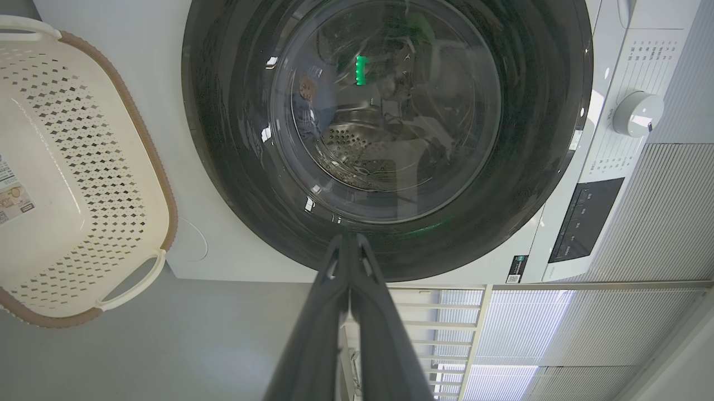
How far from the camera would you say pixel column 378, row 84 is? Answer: Approx. 36.2 cm.
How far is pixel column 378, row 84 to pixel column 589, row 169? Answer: Approx. 30.1 cm.
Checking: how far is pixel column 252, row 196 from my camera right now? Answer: Approx. 37.4 cm.
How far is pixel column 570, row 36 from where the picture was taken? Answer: Approx. 25.7 cm.
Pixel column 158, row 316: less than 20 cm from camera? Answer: No.
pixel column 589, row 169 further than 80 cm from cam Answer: No.
